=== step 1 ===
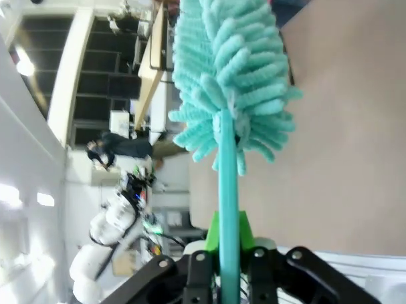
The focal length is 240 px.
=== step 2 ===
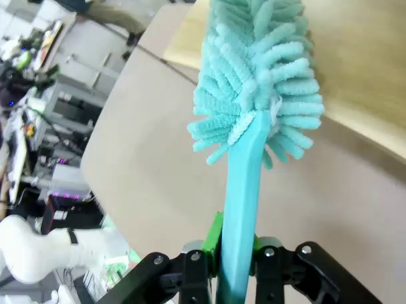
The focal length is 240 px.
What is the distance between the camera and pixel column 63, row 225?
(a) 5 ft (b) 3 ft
a
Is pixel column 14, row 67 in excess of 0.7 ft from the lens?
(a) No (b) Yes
b
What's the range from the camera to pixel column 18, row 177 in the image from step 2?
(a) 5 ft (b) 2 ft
a
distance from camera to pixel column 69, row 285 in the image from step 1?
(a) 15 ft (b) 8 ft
a
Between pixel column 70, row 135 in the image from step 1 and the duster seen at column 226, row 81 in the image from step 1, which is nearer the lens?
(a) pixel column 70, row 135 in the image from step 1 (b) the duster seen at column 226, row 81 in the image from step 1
b
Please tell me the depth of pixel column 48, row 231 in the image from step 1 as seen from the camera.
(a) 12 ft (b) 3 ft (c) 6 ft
a
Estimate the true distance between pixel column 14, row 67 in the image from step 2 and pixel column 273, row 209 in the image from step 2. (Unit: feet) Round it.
2 ft
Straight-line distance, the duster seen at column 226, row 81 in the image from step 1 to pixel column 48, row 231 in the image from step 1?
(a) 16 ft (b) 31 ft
a
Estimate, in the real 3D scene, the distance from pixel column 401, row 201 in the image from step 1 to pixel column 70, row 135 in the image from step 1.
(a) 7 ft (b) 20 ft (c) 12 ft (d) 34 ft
b
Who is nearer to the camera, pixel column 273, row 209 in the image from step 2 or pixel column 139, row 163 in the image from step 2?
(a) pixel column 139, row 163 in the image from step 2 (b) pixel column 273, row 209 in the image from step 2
b
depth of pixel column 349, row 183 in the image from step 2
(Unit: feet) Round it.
1 ft
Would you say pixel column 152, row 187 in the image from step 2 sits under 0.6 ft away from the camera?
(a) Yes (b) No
b
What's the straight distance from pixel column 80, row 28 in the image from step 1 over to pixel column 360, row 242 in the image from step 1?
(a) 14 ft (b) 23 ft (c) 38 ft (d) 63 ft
b
